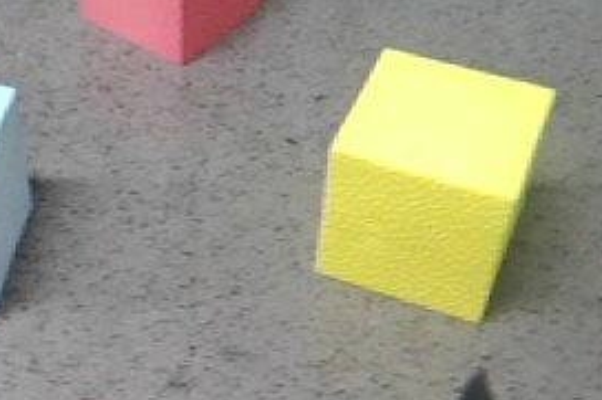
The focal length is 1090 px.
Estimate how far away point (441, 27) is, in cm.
50.2
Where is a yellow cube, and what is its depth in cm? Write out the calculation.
Pixel: (437, 142)
Edge pixels: (389, 293), (460, 67)
Size in pixels = sqrt((460 - 389)**2 + (293 - 67)**2) = 237 px
Real size ~ 8.2 cm
Distance from the camera = focal length * real size / size in pixels = 1090 * 8.2 / 237 = 37.7 cm
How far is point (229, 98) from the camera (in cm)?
47.0
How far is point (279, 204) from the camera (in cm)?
42.1
